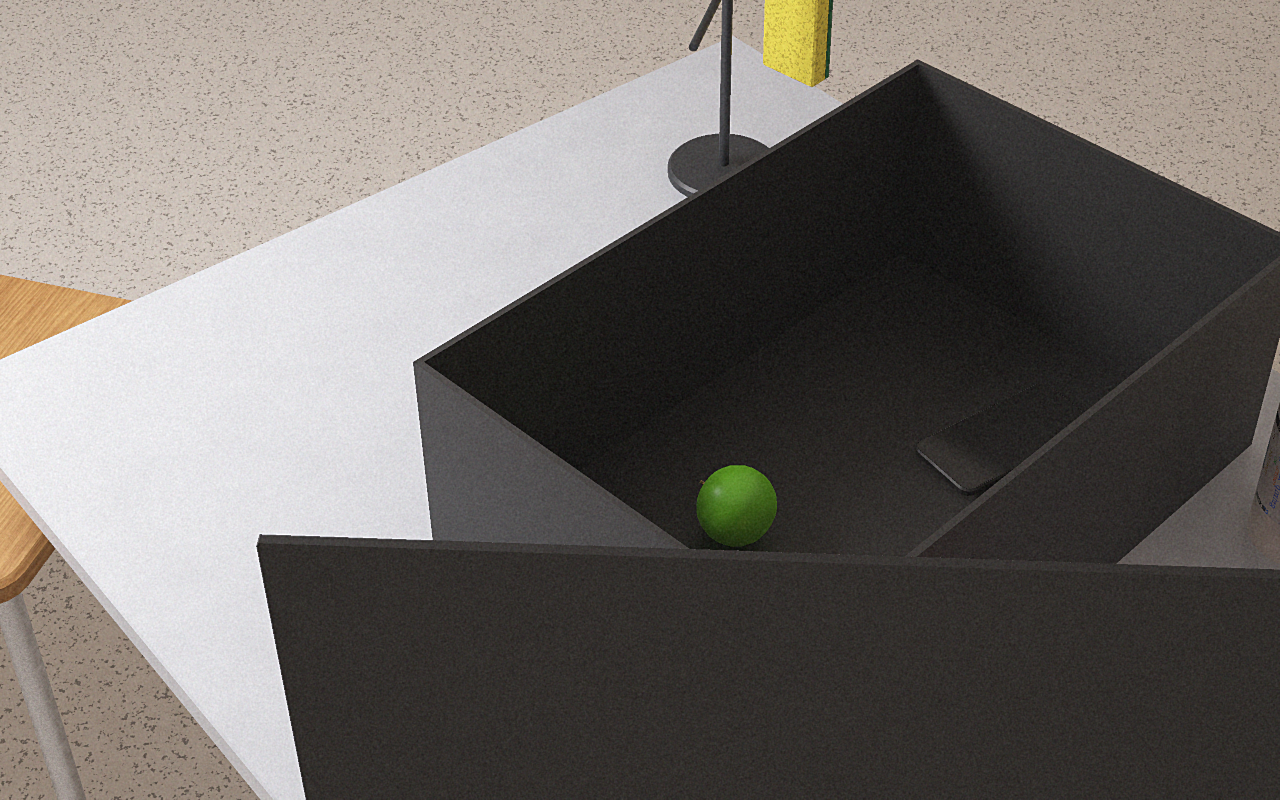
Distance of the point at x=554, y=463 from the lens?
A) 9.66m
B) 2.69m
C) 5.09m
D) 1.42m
D)
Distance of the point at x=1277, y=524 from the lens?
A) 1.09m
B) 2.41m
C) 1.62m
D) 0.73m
C)
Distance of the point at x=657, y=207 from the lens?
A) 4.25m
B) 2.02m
B)
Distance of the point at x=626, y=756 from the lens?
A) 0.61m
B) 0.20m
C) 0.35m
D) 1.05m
D)
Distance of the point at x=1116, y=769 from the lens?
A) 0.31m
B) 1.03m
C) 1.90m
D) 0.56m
B)
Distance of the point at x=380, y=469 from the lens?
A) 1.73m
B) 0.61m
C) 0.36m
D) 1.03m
A)
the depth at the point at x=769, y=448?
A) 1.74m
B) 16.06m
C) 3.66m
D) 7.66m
A)
